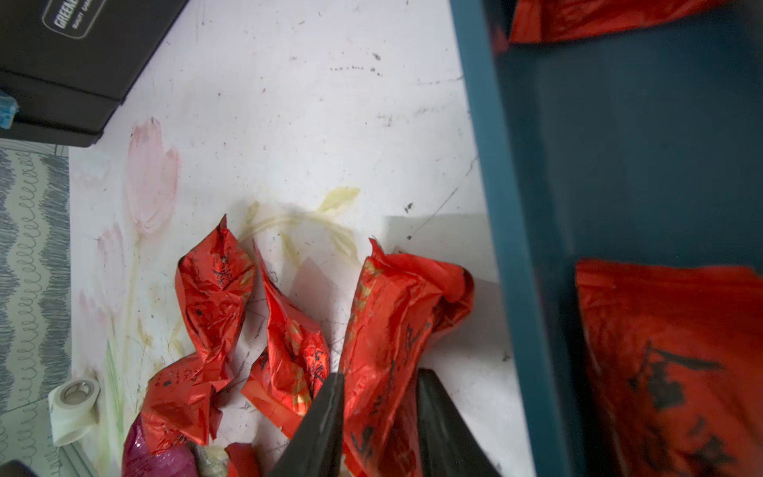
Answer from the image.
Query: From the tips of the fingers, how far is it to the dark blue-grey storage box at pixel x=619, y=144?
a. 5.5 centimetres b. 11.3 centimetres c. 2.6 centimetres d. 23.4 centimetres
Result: b
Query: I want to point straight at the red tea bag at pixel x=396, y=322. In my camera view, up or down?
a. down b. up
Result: b
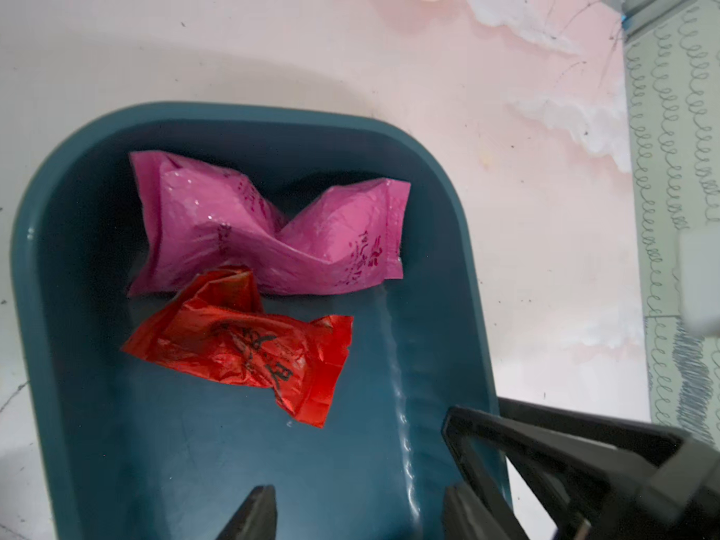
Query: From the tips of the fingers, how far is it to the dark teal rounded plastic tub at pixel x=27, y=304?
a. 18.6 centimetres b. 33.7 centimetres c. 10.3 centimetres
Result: c
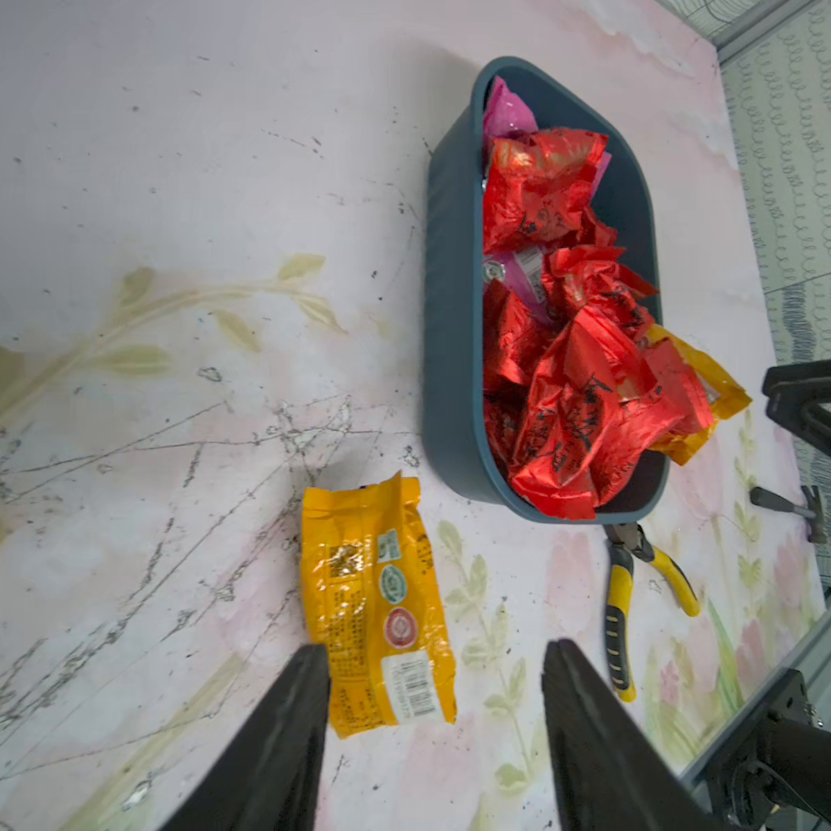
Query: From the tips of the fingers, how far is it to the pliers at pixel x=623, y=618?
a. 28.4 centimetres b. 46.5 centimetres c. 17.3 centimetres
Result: a
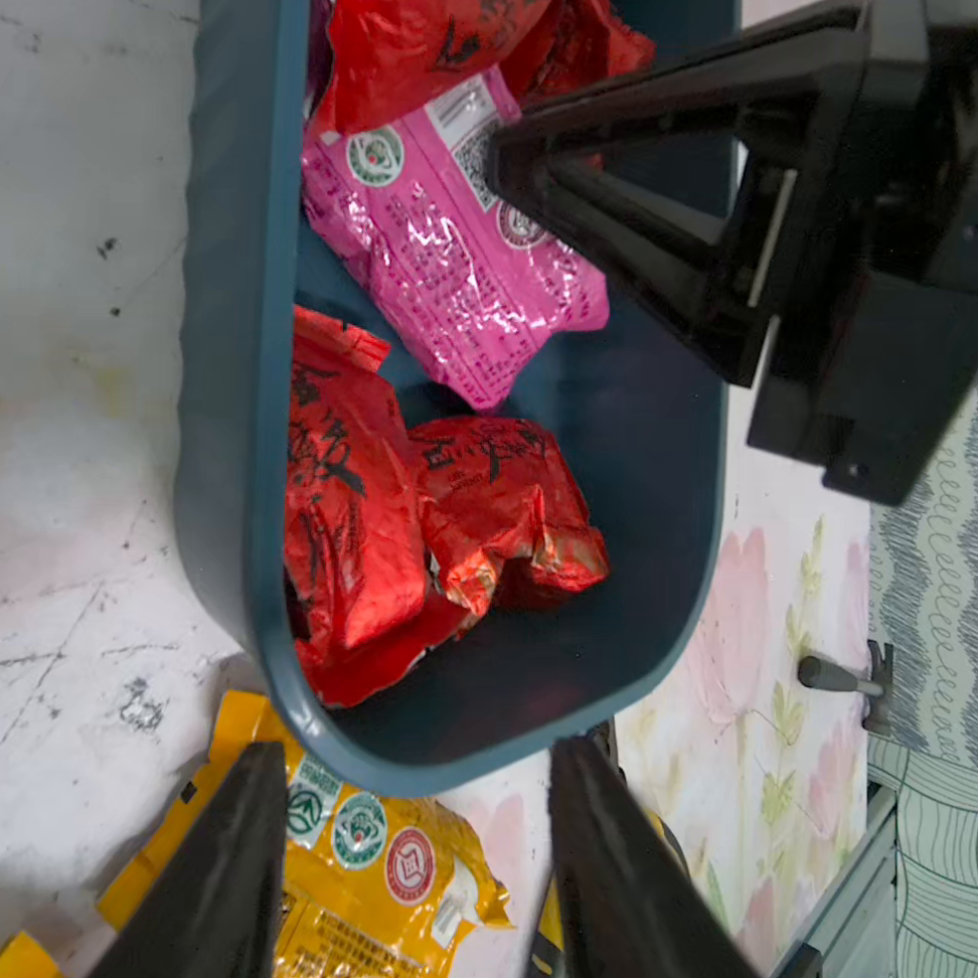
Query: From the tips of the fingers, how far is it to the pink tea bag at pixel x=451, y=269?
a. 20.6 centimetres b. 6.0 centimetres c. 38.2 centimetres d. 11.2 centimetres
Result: d
